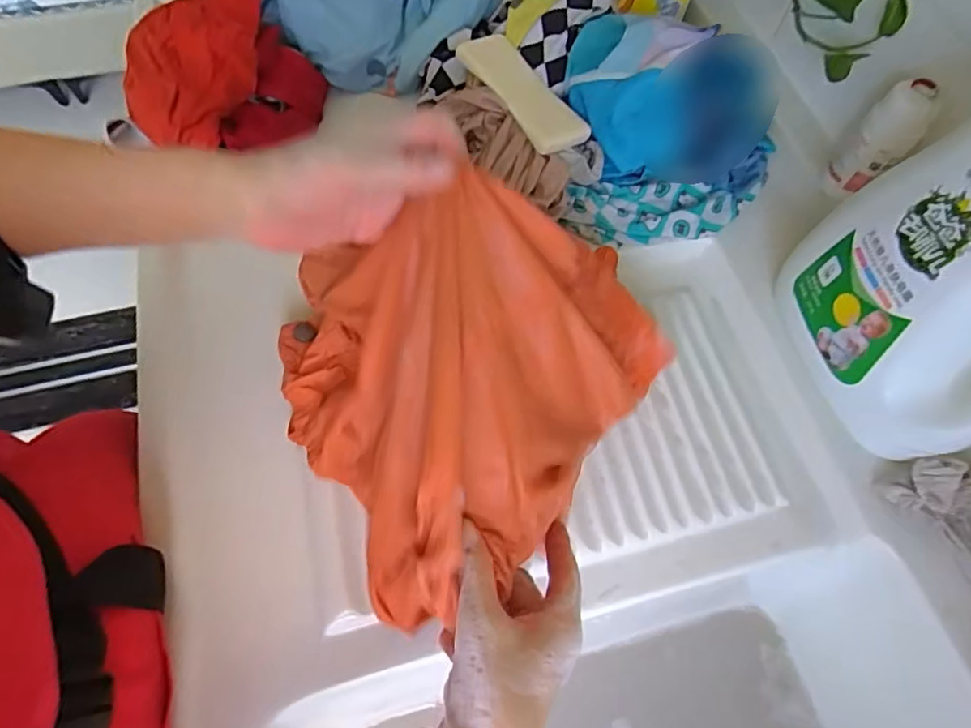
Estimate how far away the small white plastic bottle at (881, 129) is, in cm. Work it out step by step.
Edges: (935, 81), (832, 195)
Actual size ≈ 12.3 cm
Apparent size = √((935 - 832)² + (195 - 81)²) = 154 px
Focal length ≈ 600 px
Distance = focal length × actual size / apparent size = 600 × 12.3 / 154 = 47.9 cm
